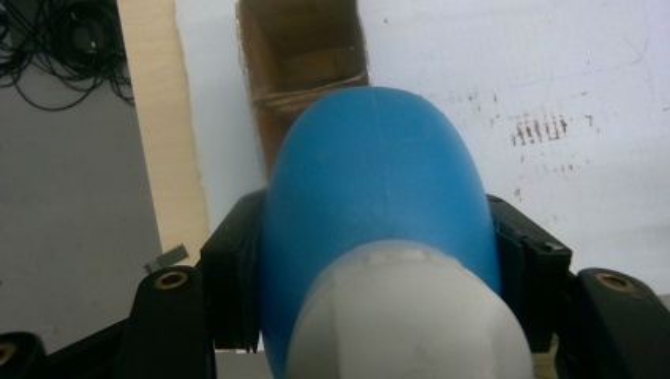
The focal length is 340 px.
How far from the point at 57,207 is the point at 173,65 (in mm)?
1058

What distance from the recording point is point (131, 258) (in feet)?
3.876

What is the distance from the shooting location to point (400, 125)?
89mm

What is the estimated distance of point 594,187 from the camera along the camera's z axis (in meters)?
0.441

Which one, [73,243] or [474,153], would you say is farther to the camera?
[73,243]

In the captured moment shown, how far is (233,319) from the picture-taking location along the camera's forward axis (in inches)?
3.03

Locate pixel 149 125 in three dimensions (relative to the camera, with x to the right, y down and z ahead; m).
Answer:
(-0.268, -0.093, 0.491)

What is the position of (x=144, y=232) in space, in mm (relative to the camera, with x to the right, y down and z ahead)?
(-656, 148, 1172)

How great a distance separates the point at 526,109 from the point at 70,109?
1.385 m

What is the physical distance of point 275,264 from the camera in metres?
0.080

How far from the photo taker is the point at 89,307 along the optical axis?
3.946 ft

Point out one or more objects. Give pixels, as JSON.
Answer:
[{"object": "white cap", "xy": [403, 316]}]

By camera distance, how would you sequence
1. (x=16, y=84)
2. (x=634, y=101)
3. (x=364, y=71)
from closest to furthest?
1. (x=364, y=71)
2. (x=634, y=101)
3. (x=16, y=84)

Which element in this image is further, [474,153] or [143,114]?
[143,114]

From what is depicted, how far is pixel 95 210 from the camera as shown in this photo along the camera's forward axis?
3.881 ft

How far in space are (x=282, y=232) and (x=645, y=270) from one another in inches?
22.00

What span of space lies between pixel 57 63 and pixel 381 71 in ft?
4.146

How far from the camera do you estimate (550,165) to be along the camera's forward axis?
443 millimetres
